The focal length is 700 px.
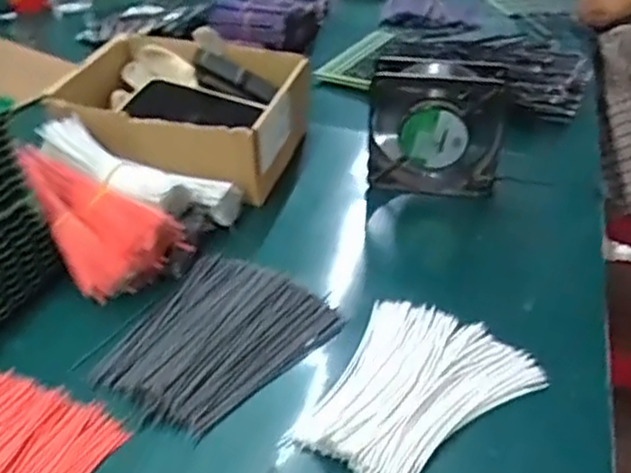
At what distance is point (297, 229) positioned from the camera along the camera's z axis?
2.282 ft

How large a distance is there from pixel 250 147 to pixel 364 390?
25.9 cm

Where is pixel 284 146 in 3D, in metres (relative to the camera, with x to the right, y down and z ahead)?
(-0.030, -0.088, 0.686)

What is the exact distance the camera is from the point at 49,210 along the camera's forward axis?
567 millimetres

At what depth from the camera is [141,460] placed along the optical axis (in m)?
0.443

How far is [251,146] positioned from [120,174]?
0.116 meters

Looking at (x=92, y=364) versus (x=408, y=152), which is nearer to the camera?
(x=92, y=364)

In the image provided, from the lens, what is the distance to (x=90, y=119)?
25.44 inches

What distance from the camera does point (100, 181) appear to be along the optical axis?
597 mm

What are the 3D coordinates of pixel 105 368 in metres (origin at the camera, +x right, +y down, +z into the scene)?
(-0.146, 0.092, 0.490)

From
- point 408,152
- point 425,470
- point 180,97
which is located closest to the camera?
point 425,470

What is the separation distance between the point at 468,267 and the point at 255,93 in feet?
0.918

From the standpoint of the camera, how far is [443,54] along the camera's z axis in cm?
92.9

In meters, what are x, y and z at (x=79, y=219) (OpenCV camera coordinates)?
(-0.191, -0.014, 0.566)

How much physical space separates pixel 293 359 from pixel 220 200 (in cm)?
17.2

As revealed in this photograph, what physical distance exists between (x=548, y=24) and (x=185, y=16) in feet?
1.825

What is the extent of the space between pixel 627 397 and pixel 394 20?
0.858m

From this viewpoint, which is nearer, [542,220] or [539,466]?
[539,466]

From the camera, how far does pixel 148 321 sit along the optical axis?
1.746 ft

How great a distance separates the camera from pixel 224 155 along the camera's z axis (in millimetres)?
635

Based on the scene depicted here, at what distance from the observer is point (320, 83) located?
89.2 cm

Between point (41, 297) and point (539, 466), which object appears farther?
point (41, 297)

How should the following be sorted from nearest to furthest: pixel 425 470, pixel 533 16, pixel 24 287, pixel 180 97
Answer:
1. pixel 425 470
2. pixel 24 287
3. pixel 180 97
4. pixel 533 16
